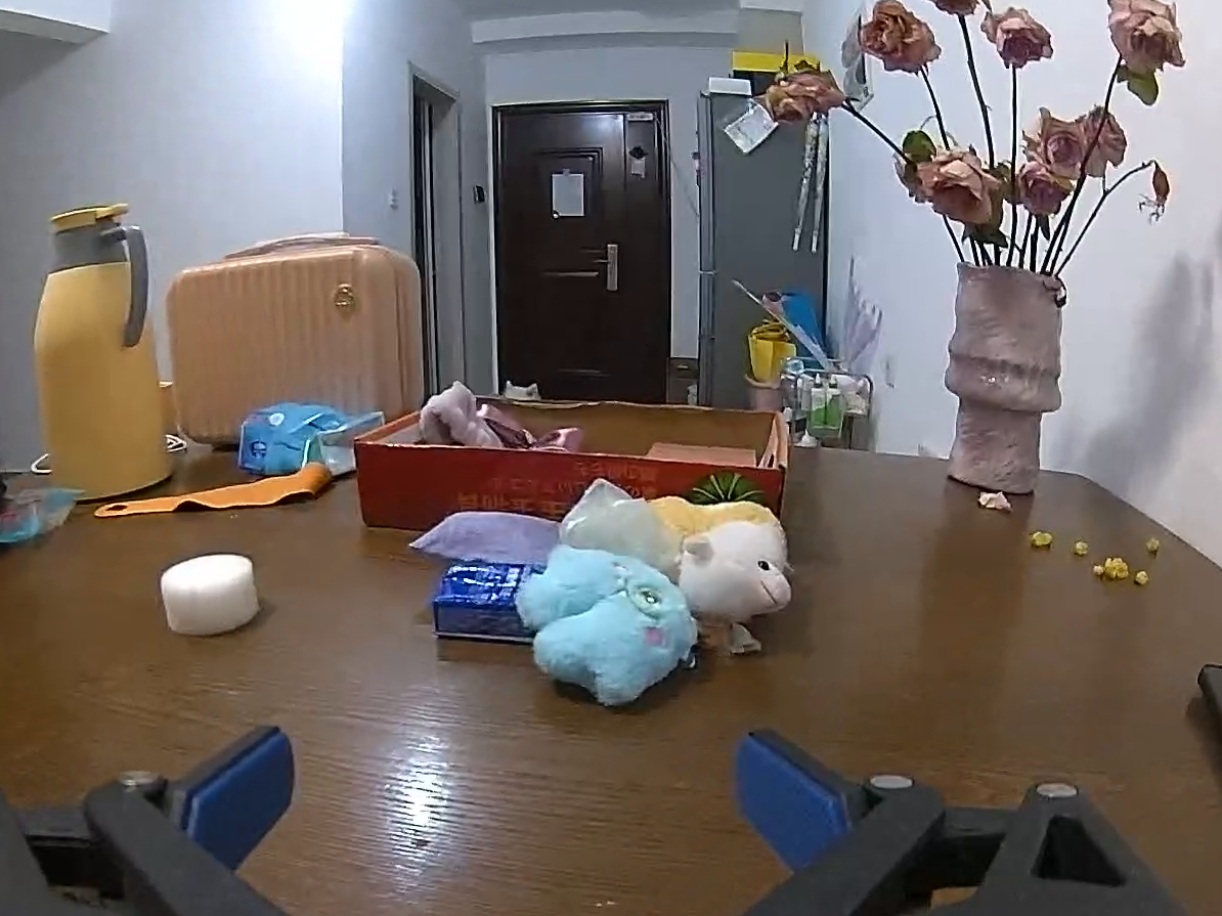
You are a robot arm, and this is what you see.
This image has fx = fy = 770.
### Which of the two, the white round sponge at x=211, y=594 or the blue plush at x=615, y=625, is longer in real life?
the blue plush

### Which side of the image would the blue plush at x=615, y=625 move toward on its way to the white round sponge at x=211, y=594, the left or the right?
left

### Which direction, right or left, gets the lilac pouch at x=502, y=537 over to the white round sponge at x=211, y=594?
left

